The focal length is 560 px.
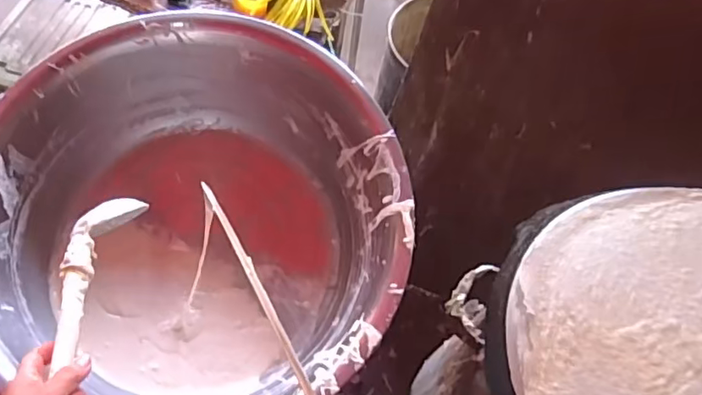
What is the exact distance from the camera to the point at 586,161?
3.771 feet

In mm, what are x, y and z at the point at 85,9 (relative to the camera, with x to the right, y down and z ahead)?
(-749, -531, 1481)

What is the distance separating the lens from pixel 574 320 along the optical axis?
0.562 meters

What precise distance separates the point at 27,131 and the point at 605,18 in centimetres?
93.2

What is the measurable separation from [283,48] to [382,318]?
38.5 centimetres

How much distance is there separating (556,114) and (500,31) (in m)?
0.206

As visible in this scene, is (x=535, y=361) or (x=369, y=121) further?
(x=369, y=121)

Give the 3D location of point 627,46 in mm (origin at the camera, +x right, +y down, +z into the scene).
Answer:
(456, -255, 1045)

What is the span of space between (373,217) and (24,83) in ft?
1.628

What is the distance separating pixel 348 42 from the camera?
5.121 feet

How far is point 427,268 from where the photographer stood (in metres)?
1.343

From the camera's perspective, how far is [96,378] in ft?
2.232

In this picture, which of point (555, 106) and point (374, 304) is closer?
point (374, 304)

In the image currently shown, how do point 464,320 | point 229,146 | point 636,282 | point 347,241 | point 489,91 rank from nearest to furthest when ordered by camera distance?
point 636,282
point 464,320
point 347,241
point 229,146
point 489,91

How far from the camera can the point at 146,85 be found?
0.802 metres

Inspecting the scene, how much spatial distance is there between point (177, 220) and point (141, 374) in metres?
0.238

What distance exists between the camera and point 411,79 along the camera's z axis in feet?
3.469

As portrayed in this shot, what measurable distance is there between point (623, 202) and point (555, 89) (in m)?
0.499

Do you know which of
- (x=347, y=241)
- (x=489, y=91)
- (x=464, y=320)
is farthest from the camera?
(x=489, y=91)

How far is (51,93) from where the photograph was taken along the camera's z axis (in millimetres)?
710

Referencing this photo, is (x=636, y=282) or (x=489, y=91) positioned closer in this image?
(x=636, y=282)

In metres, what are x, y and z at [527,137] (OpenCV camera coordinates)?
(0.325, -0.113, 1.138)

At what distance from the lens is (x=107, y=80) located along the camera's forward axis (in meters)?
0.760
